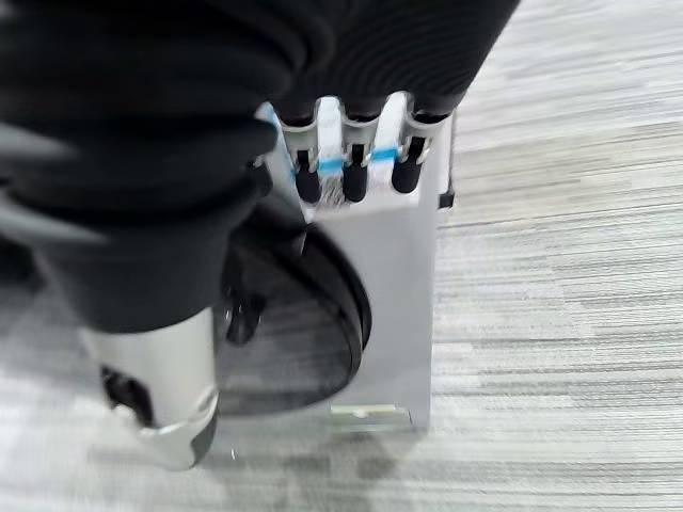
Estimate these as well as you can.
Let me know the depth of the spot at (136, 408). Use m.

0.090

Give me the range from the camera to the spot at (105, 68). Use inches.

1.5

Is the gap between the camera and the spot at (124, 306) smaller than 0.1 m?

yes

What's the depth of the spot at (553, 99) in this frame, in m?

1.047

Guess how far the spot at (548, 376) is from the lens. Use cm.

58.4

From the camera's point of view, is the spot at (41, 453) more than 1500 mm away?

no

